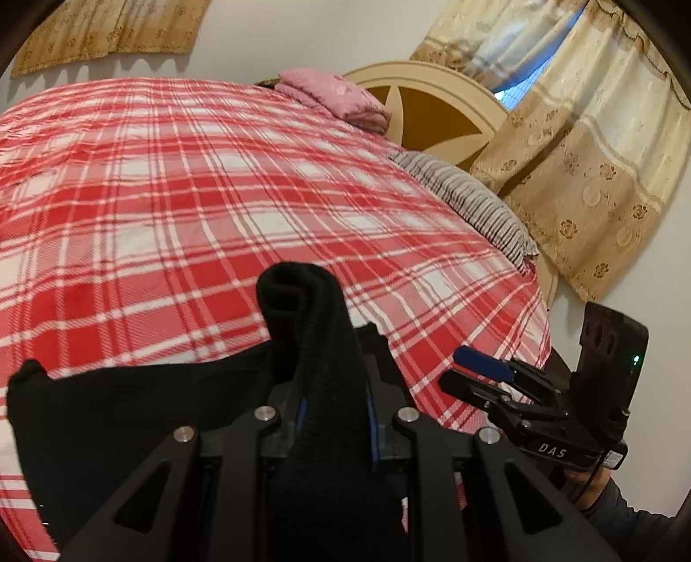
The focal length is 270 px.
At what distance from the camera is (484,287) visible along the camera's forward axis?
1.370ft

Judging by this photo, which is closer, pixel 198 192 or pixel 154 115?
pixel 198 192

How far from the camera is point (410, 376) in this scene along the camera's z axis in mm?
235

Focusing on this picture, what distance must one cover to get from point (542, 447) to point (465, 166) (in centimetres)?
122.4

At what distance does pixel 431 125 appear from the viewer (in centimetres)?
113.6

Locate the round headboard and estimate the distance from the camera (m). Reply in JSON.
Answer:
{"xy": [433, 109], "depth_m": 1.103}

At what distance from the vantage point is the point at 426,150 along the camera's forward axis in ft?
3.905

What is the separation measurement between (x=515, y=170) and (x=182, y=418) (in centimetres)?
115.6

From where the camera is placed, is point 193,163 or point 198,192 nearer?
point 198,192

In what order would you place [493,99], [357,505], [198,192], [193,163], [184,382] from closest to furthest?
[357,505], [184,382], [198,192], [193,163], [493,99]

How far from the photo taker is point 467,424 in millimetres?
215

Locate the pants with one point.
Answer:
(308, 329)

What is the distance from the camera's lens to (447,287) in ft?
1.184

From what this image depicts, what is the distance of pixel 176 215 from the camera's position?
25.0 cm

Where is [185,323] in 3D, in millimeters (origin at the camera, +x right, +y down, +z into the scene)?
(-124, 32, 179)

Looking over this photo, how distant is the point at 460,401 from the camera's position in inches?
9.09

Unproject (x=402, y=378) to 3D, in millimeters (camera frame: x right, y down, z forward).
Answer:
(51, 86, 225)

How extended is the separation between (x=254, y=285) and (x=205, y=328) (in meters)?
0.065

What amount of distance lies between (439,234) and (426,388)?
0.395 metres
